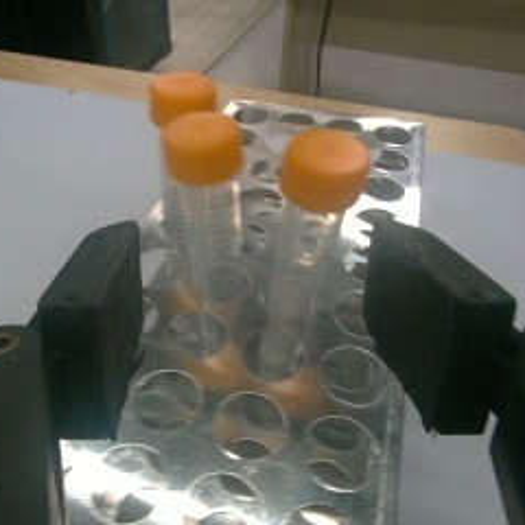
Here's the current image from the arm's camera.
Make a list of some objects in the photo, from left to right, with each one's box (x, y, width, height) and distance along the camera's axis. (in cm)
- clear tube orange cap: [149, 72, 68, 55], 14.1 cm
- clear tube orange cap: [162, 112, 81, 74], 11.9 cm
- clear tube orange cap: [280, 129, 90, 83], 11.0 cm

